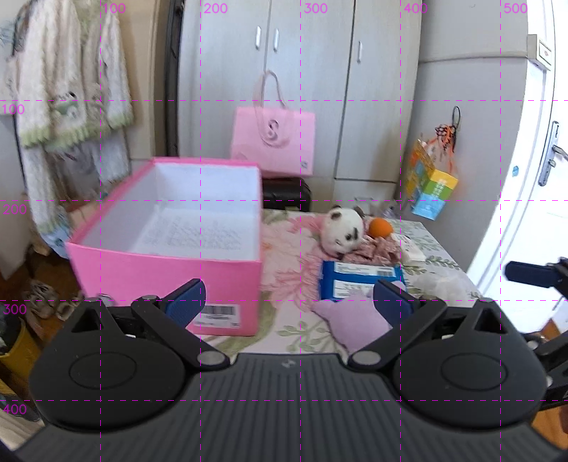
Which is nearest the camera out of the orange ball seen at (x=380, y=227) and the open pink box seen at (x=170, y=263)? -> The open pink box.
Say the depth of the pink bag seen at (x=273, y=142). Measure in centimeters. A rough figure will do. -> Roughly 97 cm.
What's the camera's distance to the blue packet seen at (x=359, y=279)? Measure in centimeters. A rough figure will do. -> Roughly 35 cm.
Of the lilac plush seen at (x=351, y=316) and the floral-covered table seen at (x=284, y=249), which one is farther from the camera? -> The floral-covered table.
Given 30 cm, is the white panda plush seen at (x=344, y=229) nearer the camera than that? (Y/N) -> N.
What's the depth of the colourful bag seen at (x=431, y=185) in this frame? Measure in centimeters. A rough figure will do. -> Roughly 81 cm.
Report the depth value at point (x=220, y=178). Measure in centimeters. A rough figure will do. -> Roughly 47 cm.
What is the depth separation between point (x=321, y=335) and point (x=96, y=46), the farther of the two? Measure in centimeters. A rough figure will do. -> Roughly 38 cm.
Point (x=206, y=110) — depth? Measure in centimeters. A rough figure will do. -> Roughly 99 cm.
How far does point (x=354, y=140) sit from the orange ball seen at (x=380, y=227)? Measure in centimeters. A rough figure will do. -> Roughly 76 cm.
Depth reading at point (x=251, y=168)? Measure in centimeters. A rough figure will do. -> Roughly 46 cm.
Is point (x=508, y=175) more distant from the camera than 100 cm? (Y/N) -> N.
